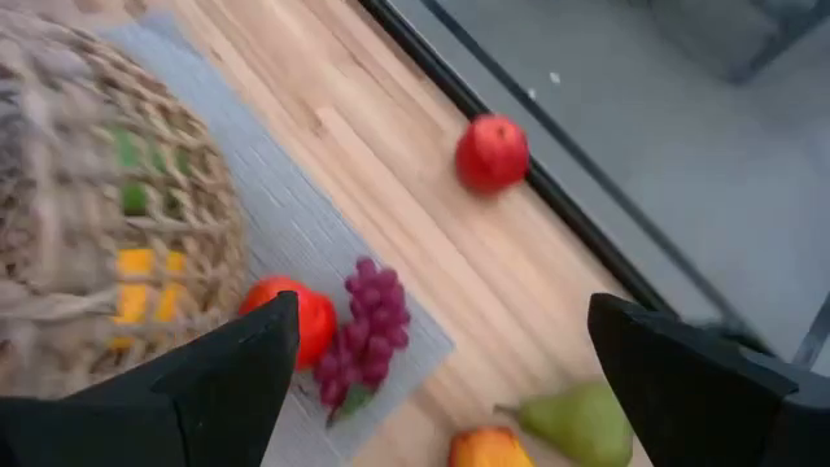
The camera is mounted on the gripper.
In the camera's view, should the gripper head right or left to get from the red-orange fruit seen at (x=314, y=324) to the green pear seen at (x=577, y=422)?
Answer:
Right.
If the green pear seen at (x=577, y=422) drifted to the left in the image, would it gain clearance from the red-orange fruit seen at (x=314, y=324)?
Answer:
No.
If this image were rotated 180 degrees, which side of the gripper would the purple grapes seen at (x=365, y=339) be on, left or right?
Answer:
Right.
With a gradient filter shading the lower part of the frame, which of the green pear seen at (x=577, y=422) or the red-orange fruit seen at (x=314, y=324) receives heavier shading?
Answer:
The green pear.
